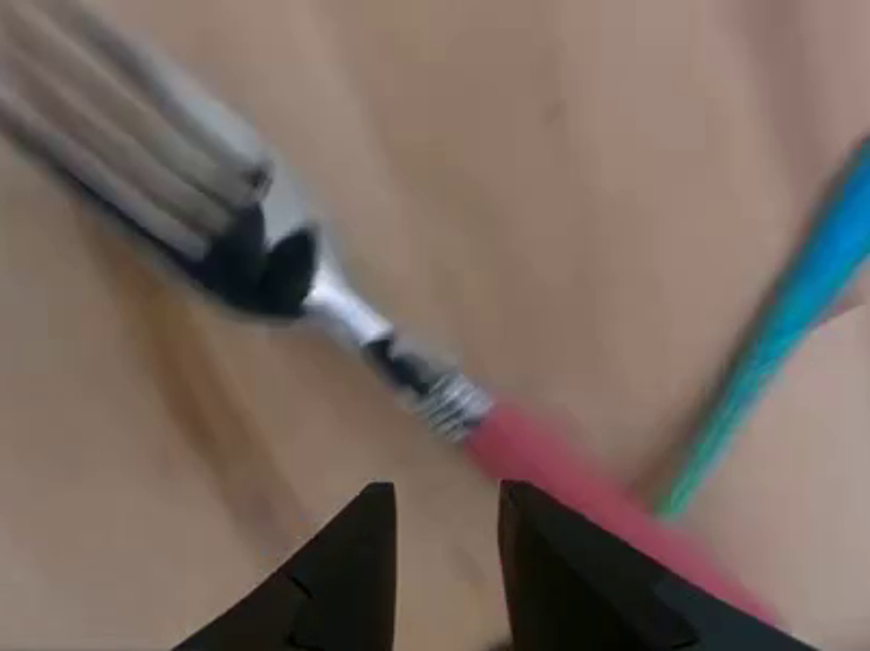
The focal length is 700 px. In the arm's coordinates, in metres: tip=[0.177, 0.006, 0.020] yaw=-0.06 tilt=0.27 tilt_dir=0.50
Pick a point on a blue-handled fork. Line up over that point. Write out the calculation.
Blue-handled fork: at (795, 284)
Spot straight below the gripper: (404, 444)
Error right in the picture ~ 0.090 m
Error up in the picture ~ 0.030 m
Picture right, in the arm's axes = (cos(yaw), sin(yaw)) = (cos(-0.06), sin(-0.06)) = (0.998, -0.060)
Picture up, in the arm's axes = (-sin(yaw), cos(yaw)) = (0.060, 0.998)
Move = error right * picture right + error up * picture up = 0.090 * (0.998, -0.060) + 0.030 * (0.060, 0.998) = (0.092, 0.025) m
Target = tip + move = (0.177, 0.006) + (0.092, 0.025) = (0.269, 0.031) m
Length of the move = sqrt(0.092**2 + 0.025**2) = 0.095 m
Already lined up (within 0.02 m)? 0.095 >= 0.02, so no
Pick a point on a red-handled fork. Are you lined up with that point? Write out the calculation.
Red-handled fork: at (351, 321)
Spot straight below the gripper: (404, 444)
Error right in the picture ~ -0.011 m
Error up in the picture ~ 0.025 m
Picture right, in the arm's axes = (cos(yaw), sin(yaw)) = (cos(-0.06), sin(-0.06)) = (0.998, -0.060)
Picture up, in the arm's axes = (-sin(yaw), cos(yaw)) = (0.060, 0.998)
Move = error right * picture right + error up * picture up = -0.011 * (0.998, -0.060) + 0.025 * (0.060, 0.998) = (-0.009, 0.026) m
Target = tip + move = (0.177, 0.006) + (-0.009, 0.026) = (0.168, 0.032) m
Length of the move = sqrt((-0.009)**2 + 0.026**2) = 0.028 m
Lined up (within 0.02 m)? 0.028 >= 0.02, so no
